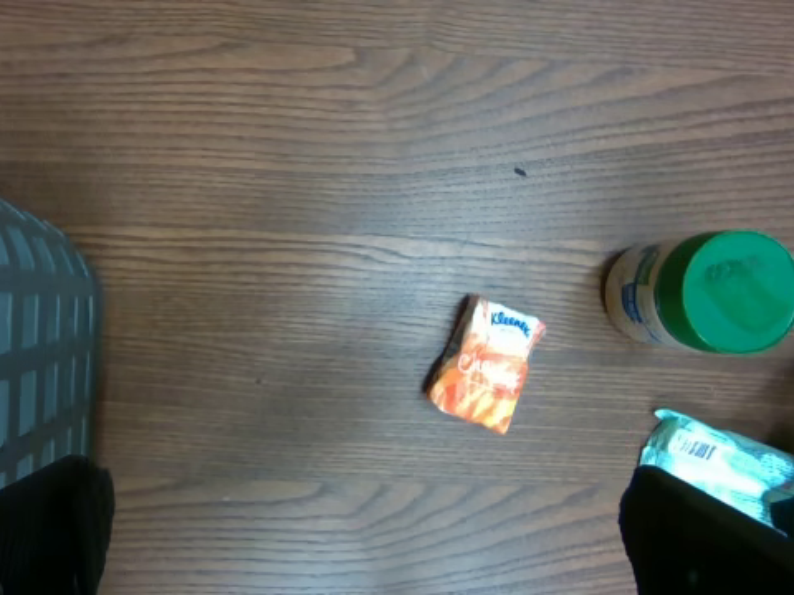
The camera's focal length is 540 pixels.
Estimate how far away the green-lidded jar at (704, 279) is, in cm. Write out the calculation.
True size ≈ 6.2 cm
Edges: (704, 233), (704, 351)
Size in the image = 351 − 233 = 118 px
Depth = focal length × true size ÷ size in the image = 540 × 6.2 ÷ 118 = 28.4 cm
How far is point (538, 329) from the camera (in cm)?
32.9
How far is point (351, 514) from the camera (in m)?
0.355
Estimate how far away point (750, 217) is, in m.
0.363
